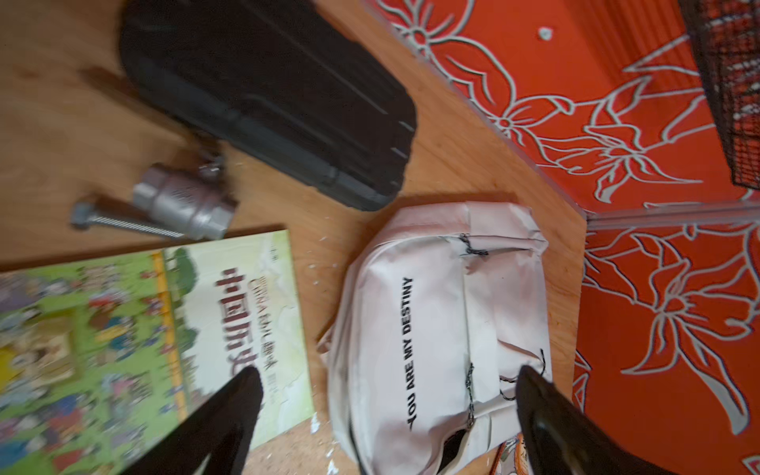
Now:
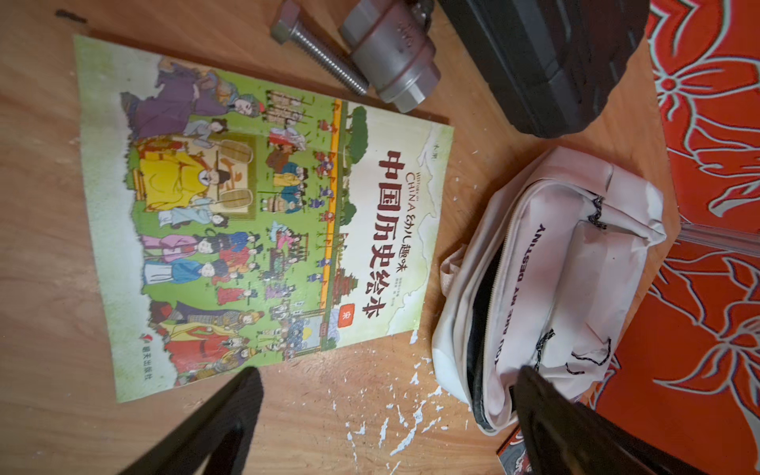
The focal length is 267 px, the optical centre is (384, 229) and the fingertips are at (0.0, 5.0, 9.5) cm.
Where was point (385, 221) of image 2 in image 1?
[235, 330]
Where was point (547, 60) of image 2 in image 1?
[325, 169]
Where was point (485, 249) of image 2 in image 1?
[346, 321]
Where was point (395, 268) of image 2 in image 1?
[262, 367]
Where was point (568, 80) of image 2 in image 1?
[351, 175]
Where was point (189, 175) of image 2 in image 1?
[1, 365]
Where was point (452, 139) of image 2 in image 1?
[288, 239]
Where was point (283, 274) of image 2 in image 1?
[128, 417]
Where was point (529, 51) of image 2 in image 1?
[307, 168]
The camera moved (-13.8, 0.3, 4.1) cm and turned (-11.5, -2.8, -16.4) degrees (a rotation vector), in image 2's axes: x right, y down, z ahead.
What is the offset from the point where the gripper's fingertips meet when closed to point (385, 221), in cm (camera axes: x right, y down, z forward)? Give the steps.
Match in image 1: (235, 330)
Lens distortion: small
With the camera's turn undone = (235, 330) rotated by (11.5, 2.8, 16.4) degrees = (243, 231)
Shift in x = 243 - 385 = -142 px
Pixels from centre = 243 - 384 = -141 px
Depth = (focal length * move right - pixels from centre * move ahead) / shift = (267 * (-13.8) - (-141) * 4.1) / (-142) = (-3684.6 - (-578.1)) / (-142) = -3106.5 / (-142) = 21.9 cm
Right of the camera = (x - centre x) * depth / focal length = (385 - 384) * 21.9 / 267 = 0.1 cm
Down from the camera = (y - centre y) * depth / focal length = (221 - 229) * 21.9 / 267 = -0.7 cm
Offset = (right, down, depth) - fingertips = (0.1, -0.7, 21.9) - (0.0, 5.0, 9.5) = (0.1, -5.7, 12.4) cm
Is that point where the fingertips would close? no
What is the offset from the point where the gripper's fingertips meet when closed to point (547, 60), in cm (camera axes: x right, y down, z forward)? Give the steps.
Match in image 1: (325, 169)
Lens distortion: small
With the camera's turn undone = (325, 169) rotated by (11.5, 2.8, 16.4) degrees = (363, 97)
Shift in x = 363 - 547 = -184 px
Pixels from centre = 363 - 384 = -21 px
Depth = (focal length * move right - pixels from centre * move ahead) / shift = (267 * (-13.8) - (-21) * 4.1) / (-184) = (-3684.6 - (-86.1)) / (-184) = -3598.5 / (-184) = 19.6 cm
Right of the camera ≈ 12.0 cm
Down from the camera ≈ -11.7 cm
Offset = (right, down, depth) - fingertips = (12.0, -11.7, 19.6) - (0.0, 5.0, 9.5) = (12.0, -16.7, 10.1) cm
Is that point where the fingertips would close? no
